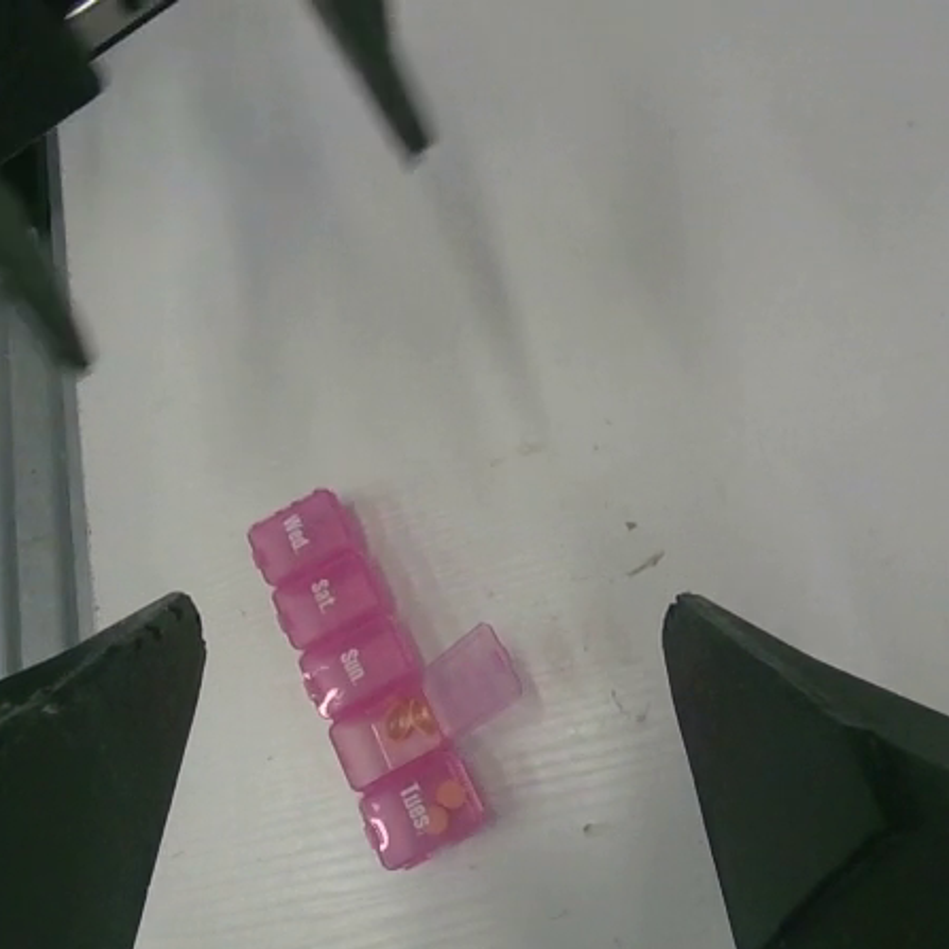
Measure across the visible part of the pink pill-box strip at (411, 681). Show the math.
True size ≈ 13.8 cm
Edges: (332, 493), (475, 834)
Size in the image = √((475 - 332)² + (834 - 493)²) = 370 px
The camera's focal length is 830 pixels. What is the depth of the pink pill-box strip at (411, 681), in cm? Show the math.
Distance = focal length × true size / size in the image = 830 × 13.8 / 370 = 31.0 cm
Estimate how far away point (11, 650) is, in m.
0.369
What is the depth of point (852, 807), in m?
0.083
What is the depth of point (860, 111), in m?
0.352
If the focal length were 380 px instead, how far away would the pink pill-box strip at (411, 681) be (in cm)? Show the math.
Distance = focal length × true size / size in the image = 380 × 13.8 / 370 = 14.2 cm
